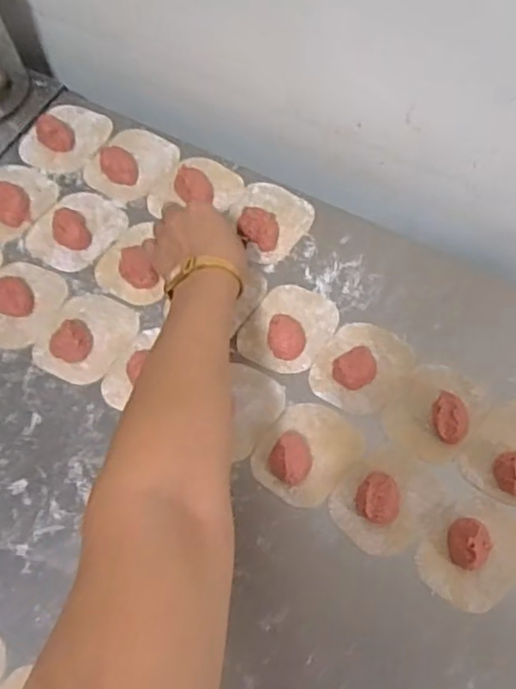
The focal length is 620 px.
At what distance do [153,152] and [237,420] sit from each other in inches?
11.70

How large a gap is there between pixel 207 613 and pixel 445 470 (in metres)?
0.295

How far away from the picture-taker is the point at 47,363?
0.573 m

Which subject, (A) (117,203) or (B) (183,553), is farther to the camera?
(A) (117,203)

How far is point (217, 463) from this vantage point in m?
0.341

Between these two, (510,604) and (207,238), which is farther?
(207,238)

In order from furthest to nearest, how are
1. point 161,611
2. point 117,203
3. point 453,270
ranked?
point 117,203, point 453,270, point 161,611

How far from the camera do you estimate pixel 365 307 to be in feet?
1.845

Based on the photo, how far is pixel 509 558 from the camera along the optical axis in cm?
44.9

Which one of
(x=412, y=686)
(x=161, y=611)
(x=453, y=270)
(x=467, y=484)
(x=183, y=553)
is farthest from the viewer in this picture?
(x=453, y=270)

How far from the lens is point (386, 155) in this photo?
1.950 ft

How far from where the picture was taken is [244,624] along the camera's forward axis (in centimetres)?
45.9

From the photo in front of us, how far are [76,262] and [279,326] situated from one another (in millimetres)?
208

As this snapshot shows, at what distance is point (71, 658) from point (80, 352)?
1.220 ft

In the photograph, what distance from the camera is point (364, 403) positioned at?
51.9cm

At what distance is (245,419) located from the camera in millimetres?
527

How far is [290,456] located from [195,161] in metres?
0.312

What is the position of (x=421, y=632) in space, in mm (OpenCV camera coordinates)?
(122, 214, 434)

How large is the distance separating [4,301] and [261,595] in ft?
1.106

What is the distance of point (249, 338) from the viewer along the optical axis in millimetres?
564

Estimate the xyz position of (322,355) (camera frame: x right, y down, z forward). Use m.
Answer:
(0.060, 0.012, 0.546)

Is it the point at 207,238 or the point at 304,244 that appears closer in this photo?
the point at 207,238

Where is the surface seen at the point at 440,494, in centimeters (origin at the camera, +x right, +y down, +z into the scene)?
(14.8, 12.2, 47.8)
